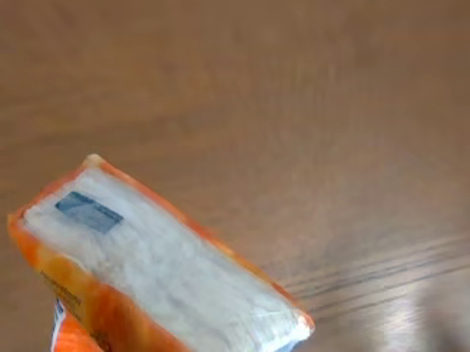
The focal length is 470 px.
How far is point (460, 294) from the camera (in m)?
0.356
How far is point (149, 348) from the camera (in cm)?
7.4
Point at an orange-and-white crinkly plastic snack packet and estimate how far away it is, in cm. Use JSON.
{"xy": [195, 325], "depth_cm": 7.5}
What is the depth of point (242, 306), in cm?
7.9
